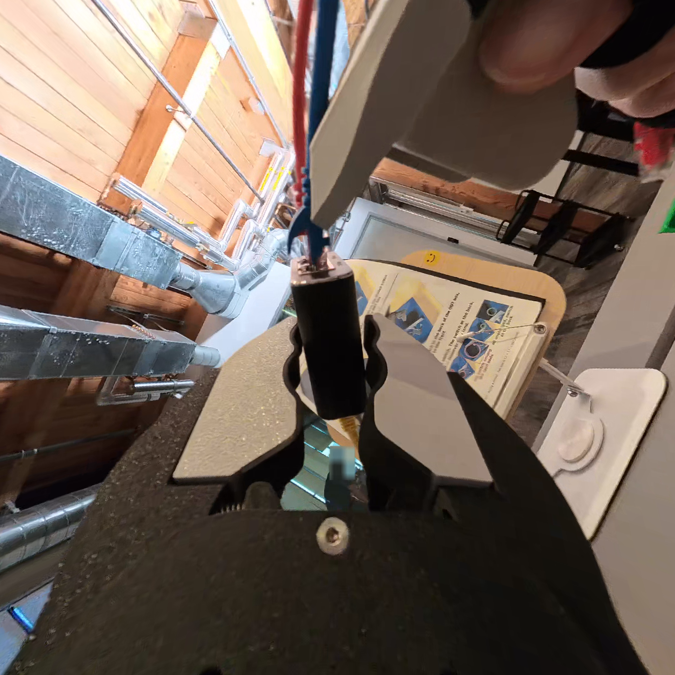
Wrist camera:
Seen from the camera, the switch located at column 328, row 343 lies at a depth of 0.10 meters.
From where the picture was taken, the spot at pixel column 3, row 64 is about 1.47 meters away.
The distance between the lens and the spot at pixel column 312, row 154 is 0.08 meters.
